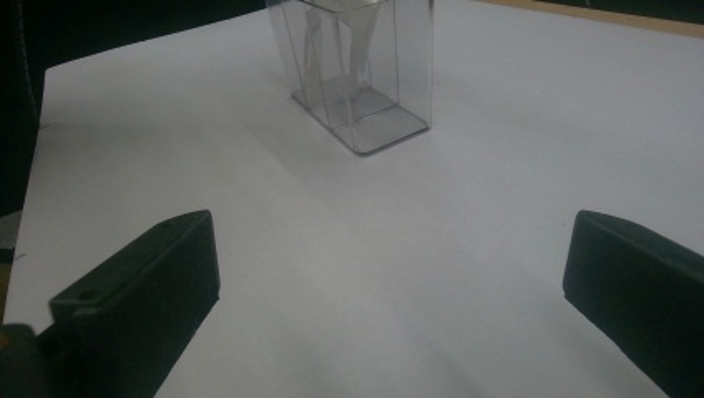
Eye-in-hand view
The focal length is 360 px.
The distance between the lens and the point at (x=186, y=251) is 6.6 centimeters.
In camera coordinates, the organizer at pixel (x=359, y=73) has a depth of 19.7 centimeters.
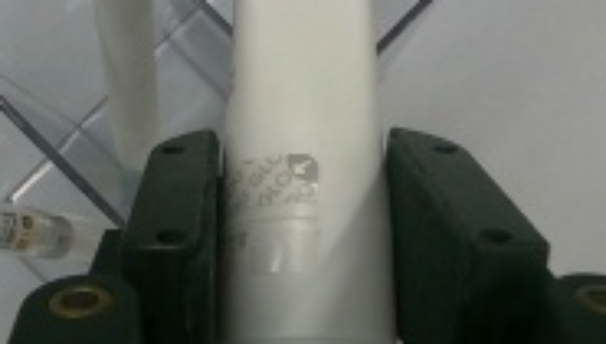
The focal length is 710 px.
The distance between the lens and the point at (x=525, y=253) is 7.9 centimeters.
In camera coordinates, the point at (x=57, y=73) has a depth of 22.6 centimeters.
